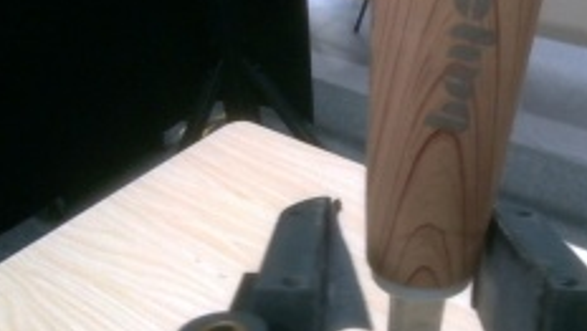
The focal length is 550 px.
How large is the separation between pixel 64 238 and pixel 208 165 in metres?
0.162

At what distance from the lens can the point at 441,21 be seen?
76mm

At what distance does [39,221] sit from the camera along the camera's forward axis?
1352 mm

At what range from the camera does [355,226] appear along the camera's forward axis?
0.516m

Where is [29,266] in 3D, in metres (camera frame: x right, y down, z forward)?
(-0.239, 0.093, 0.522)

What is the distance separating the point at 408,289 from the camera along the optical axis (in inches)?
3.67

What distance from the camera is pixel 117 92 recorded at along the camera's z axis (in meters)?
1.265

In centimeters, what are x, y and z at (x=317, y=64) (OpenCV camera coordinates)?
(10.2, -40.0, 222.5)

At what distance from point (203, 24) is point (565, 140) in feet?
3.819

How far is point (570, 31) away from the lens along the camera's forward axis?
1.479 metres

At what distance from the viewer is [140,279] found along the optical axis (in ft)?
1.615

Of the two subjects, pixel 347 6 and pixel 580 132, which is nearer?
pixel 580 132

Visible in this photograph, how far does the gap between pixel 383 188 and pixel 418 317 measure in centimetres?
2.7

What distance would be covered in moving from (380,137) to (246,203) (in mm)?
481

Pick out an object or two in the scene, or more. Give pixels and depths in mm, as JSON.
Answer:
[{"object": "handle", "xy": [451, 92], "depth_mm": 79}]

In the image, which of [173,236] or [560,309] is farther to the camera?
[173,236]

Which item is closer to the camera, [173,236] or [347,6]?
[173,236]

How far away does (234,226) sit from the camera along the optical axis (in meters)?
0.535
